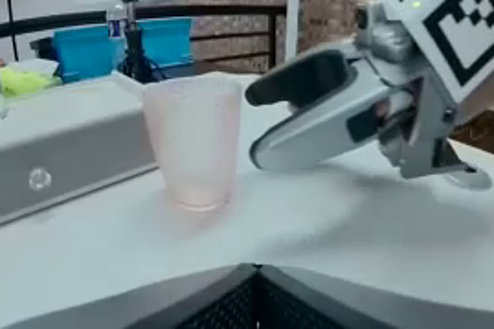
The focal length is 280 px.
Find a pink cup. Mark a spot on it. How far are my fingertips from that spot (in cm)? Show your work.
Where the fingertips would meet: pixel (276, 257), depth ≈ 11.0 cm
Pink cup: pixel (197, 142), depth ≈ 19.3 cm
Forward = object depth - fingertip depth = 19.3 - 11.0 = 8.3 cm
Right of the fingertips ≈ -5.0 cm
Down from the fingertips ≈ -4.5 cm
Distance = √(forward² + right² + down²) = √(8.3² + (-5.0)² + (-4.5)²) = 10.7 cm
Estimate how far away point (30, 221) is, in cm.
19.8
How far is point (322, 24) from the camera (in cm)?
218.7
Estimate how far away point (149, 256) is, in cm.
18.0
